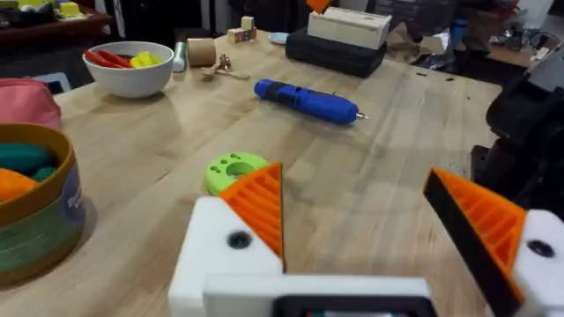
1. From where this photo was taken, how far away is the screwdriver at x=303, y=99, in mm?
Around 584mm.
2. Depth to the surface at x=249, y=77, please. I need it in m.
Around 0.725m.
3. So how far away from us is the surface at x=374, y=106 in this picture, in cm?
Around 66.4cm.
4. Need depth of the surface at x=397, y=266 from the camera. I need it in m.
Around 0.346m.
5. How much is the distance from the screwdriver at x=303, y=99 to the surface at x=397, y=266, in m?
Around 0.338m.
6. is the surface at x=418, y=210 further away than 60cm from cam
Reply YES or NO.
NO.
